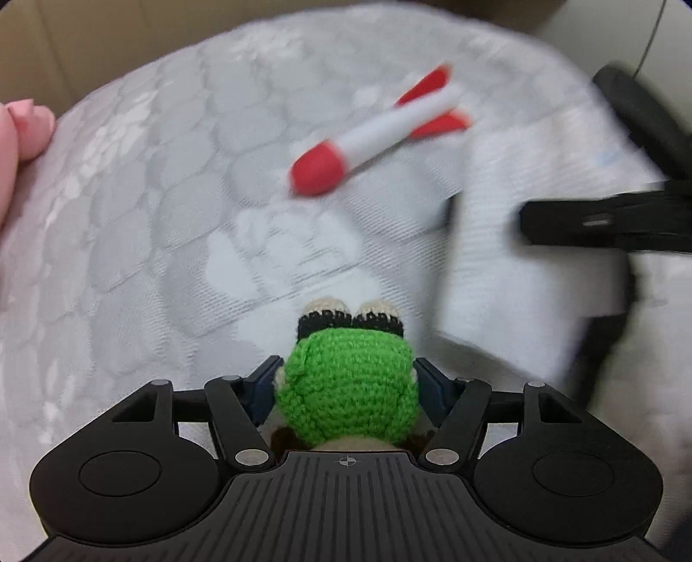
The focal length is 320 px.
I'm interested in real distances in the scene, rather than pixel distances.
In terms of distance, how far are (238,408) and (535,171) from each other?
0.464 ft

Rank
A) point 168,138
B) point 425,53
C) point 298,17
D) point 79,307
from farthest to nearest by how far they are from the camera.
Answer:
point 298,17
point 425,53
point 168,138
point 79,307

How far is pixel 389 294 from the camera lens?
0.655 feet

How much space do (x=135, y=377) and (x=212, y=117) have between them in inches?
10.35

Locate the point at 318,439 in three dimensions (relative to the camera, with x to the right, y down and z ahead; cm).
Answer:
(-1.0, 5.6, 11.2)

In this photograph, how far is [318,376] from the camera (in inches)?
4.56

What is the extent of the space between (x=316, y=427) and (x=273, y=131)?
259 mm

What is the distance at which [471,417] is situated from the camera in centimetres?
7.7

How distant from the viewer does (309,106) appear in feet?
0.95

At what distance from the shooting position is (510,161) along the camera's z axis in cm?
12.3

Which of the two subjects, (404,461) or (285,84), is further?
(285,84)

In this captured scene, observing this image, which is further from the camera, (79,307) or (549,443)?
(79,307)

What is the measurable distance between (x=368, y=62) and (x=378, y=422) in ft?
1.31

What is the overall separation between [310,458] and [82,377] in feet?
0.71

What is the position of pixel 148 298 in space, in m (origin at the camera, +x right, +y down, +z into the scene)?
(-0.141, 0.008, 0.200)

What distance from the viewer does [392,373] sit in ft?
0.38

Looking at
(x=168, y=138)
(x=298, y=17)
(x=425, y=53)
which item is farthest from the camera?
(x=298, y=17)

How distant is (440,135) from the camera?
263 mm

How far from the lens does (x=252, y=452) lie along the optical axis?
6.3 cm

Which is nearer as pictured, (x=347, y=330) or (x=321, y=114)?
(x=347, y=330)

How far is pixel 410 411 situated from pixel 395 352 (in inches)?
0.94

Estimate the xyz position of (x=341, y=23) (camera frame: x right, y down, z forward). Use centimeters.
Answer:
(-1.0, -43.8, 41.0)

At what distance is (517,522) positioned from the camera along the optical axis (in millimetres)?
41
